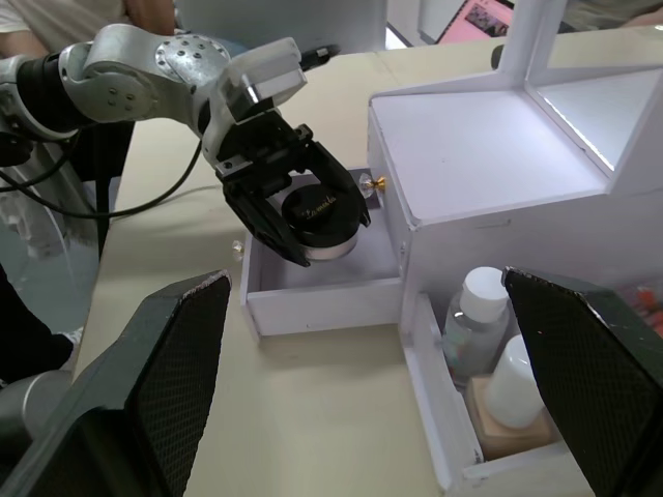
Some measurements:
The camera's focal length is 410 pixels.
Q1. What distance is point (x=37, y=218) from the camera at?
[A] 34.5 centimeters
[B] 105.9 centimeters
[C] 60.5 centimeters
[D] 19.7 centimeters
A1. B

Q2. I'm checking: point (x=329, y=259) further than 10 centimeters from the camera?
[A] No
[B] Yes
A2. B

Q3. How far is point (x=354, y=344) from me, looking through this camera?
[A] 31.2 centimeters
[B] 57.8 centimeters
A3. A

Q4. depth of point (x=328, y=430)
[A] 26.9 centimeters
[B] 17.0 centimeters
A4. A

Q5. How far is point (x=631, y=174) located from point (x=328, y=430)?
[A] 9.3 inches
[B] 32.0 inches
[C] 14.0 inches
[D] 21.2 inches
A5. A

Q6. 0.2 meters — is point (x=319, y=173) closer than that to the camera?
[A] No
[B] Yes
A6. A

